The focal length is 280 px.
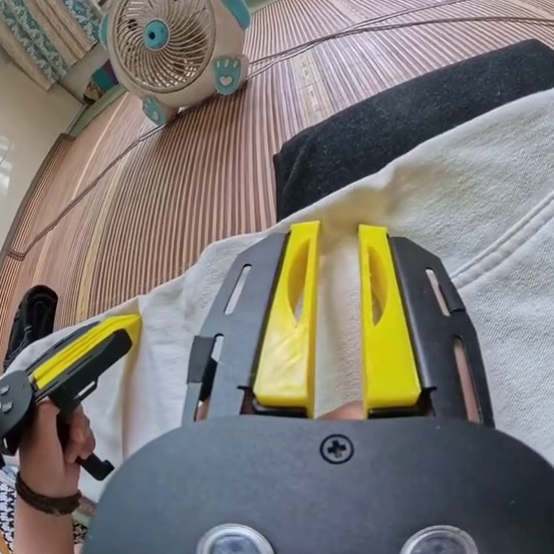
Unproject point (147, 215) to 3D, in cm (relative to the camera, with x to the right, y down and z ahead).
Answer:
(-19.4, -8.3, 39.4)

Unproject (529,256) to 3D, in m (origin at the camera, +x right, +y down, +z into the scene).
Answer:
(0.123, -0.006, 0.101)

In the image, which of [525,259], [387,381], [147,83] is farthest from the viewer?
[147,83]

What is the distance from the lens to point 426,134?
0.17 m

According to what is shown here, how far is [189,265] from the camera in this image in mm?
306

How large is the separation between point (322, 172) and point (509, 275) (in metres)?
0.16

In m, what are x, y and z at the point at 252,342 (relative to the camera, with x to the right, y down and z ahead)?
(-0.007, 0.018, 0.078)

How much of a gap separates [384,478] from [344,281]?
0.419 feet

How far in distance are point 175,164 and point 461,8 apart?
546mm

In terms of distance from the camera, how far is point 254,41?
0.54 metres

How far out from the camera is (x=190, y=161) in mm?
396

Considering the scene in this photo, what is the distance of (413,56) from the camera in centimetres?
25.5

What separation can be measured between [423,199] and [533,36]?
35.5cm

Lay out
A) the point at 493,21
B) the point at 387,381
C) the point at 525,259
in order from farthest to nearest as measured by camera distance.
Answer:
1. the point at 493,21
2. the point at 525,259
3. the point at 387,381

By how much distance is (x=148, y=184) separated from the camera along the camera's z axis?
0.43 meters

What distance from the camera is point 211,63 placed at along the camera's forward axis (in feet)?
1.27

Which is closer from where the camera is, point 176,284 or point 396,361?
point 396,361

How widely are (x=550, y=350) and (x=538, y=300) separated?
26 mm

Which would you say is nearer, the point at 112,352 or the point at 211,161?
the point at 112,352

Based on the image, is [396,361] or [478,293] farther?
[478,293]

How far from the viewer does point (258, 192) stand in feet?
0.96

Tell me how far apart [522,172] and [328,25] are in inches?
20.91

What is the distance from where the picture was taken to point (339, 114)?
221mm
